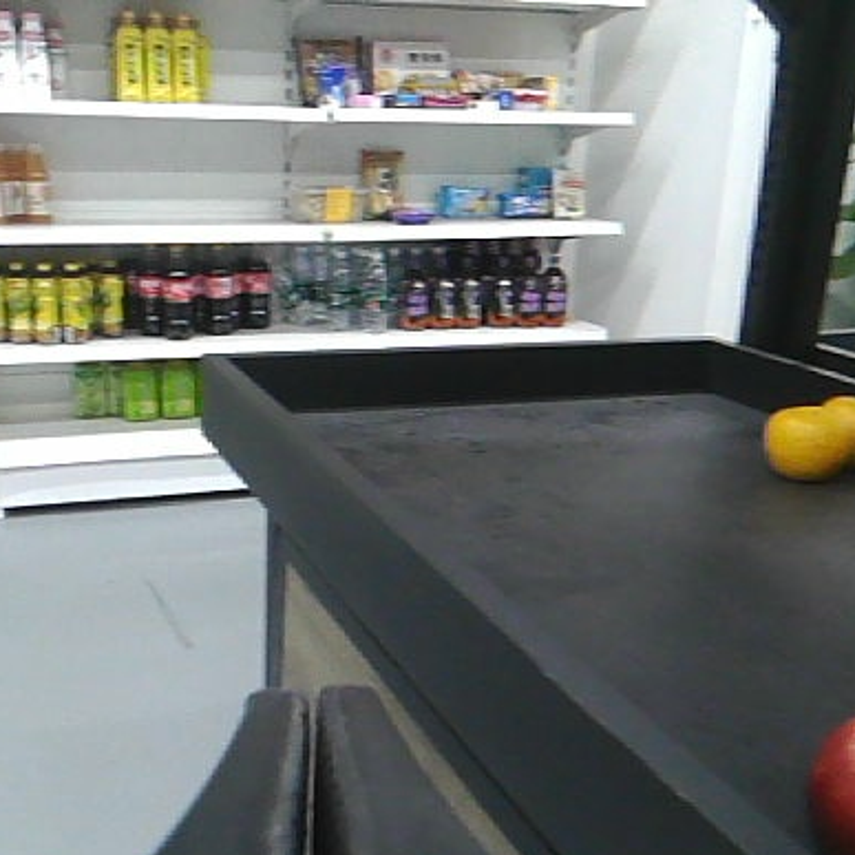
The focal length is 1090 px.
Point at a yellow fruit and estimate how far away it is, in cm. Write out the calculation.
Position in the image: (807, 440)
Opposite edges: (808, 407), (808, 480)
Size in the image = 480 - 407 = 73 px
Actual size ≈ 7.5 cm
Distance from the camera = focal length · actual size / size in the image = 1090 · 7.5 / 73 = 112.0 cm
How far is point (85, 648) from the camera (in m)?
2.161
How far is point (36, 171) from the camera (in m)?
2.778
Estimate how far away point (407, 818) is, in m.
0.088
